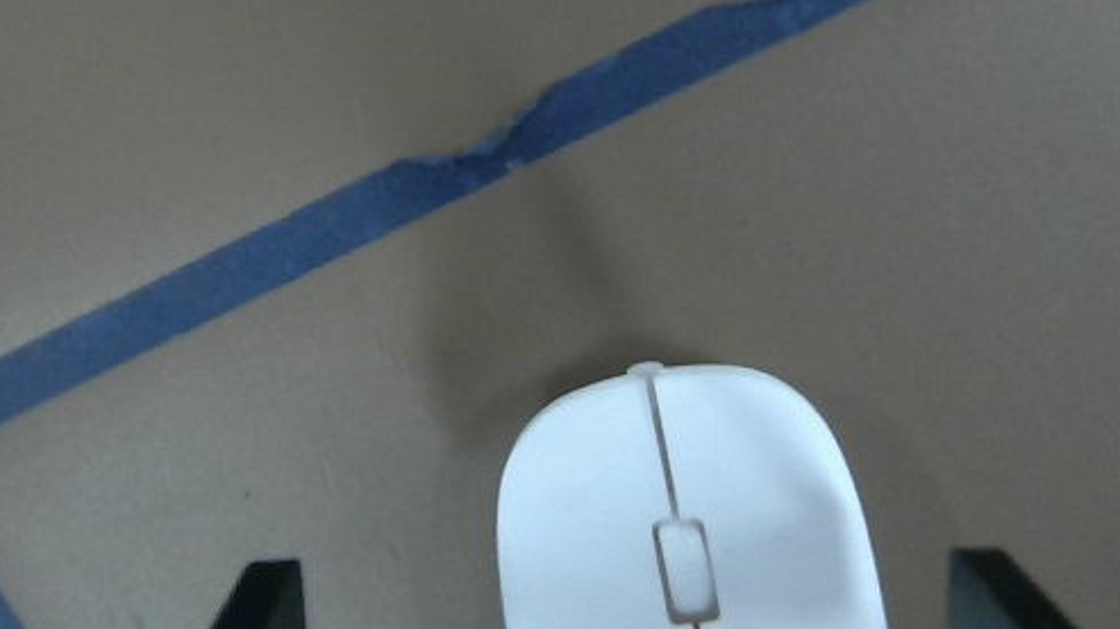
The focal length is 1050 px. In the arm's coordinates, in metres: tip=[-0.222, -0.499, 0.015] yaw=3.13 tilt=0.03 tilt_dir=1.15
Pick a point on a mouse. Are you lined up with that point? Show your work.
Mouse: pixel (698, 582)
Where the gripper would land: (621, 584)
Gap right in the picture ≈ 0.011 m
Gap up in the picture ≈ 0.002 m
Picture right, in the arm's axes = (cos(yaw), sin(yaw)) = (cos(3.13), sin(3.13)) = (-1.000, 0.012)
Picture up, in the arm's axes = (-sin(yaw), cos(yaw)) = (-0.012, -1.000)
Move = gap right × picture right + gap up × picture up = 0.011 × (-1.000, 0.012) + 0.002 × (-0.012, -1.000) = (-0.011, -0.002) m
Goal = tip + move = (-0.222, -0.499) + (-0.011, -0.002) = (-0.233, -0.501) m
Length of the move = √((-0.011)² + (-0.002)²) = 0.011 m
Lined up (within 0.02 m)? 0.011 < 0.02, so yes
